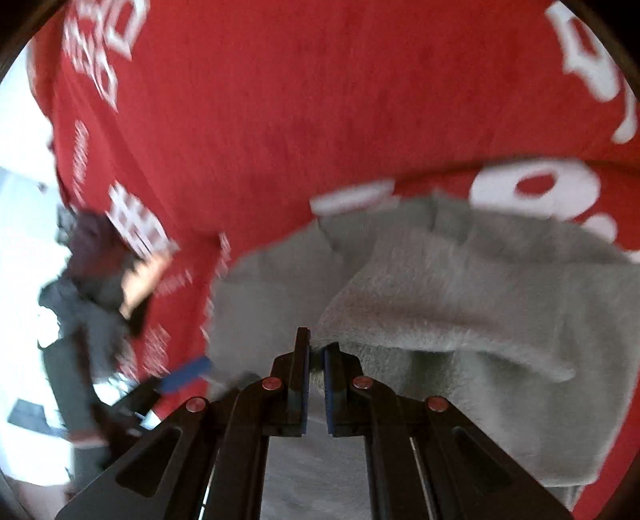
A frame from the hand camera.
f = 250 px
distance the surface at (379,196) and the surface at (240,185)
15cm
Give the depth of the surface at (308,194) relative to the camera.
25cm
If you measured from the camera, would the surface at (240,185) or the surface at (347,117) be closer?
The surface at (347,117)
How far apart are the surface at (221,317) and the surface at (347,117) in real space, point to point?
28cm
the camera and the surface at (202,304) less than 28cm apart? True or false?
False
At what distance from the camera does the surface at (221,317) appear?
31cm
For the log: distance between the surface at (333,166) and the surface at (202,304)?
35cm
